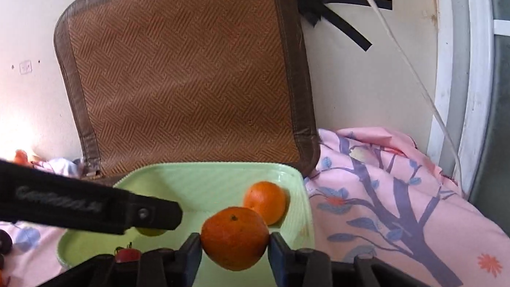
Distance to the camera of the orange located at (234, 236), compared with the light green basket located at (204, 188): closer.
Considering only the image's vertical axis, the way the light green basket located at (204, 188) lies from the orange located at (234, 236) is up.
